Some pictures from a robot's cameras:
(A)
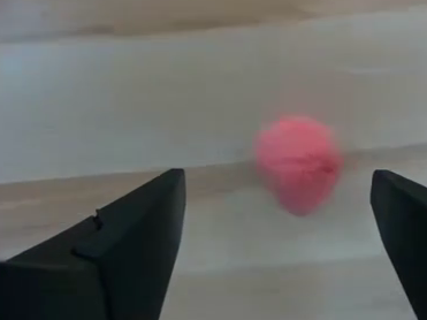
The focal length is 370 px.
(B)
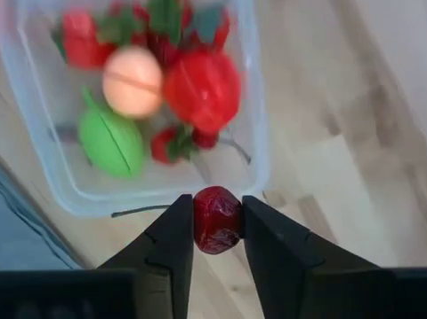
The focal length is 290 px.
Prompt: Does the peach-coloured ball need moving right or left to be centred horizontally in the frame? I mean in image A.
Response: left

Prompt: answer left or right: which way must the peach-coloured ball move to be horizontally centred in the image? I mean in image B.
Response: right

